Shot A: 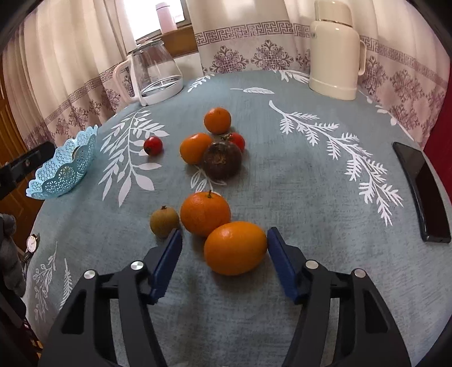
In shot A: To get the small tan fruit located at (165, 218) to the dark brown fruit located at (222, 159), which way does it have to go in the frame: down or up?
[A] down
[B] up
B
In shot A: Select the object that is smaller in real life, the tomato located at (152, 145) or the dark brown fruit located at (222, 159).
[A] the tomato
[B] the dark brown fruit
A
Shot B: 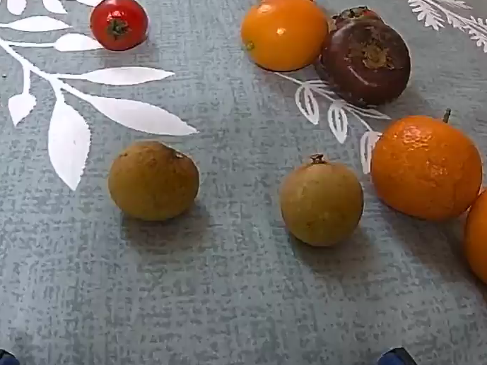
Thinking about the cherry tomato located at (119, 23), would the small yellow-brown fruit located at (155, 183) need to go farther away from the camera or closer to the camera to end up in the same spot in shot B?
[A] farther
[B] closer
A
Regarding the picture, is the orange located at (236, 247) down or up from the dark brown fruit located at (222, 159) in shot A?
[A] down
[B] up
A
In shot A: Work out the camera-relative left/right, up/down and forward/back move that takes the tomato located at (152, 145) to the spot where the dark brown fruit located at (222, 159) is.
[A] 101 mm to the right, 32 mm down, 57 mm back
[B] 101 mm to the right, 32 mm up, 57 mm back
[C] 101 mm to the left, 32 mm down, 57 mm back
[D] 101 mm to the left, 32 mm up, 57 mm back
A
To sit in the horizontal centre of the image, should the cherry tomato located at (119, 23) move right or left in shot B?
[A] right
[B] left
A
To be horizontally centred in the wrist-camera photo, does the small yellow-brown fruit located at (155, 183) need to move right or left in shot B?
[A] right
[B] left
A
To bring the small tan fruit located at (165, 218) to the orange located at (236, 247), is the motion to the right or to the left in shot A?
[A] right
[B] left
A
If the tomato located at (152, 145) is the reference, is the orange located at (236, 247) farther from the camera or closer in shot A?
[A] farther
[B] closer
B
